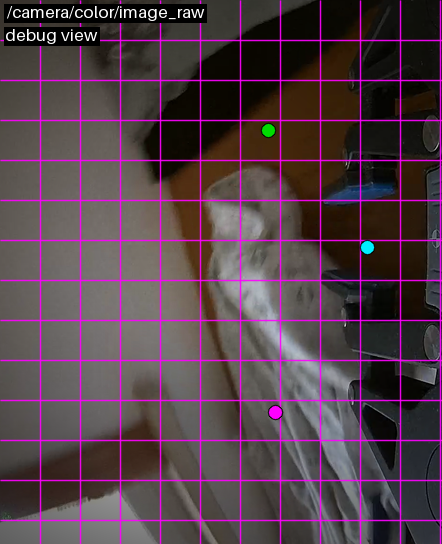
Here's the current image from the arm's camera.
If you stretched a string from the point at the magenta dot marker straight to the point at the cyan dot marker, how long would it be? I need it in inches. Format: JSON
{"result_in": 7.8}

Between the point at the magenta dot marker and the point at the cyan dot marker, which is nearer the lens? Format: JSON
{"result": "point at the cyan dot marker"}

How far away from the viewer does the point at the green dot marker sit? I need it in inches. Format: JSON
{"result_in": 9.0}

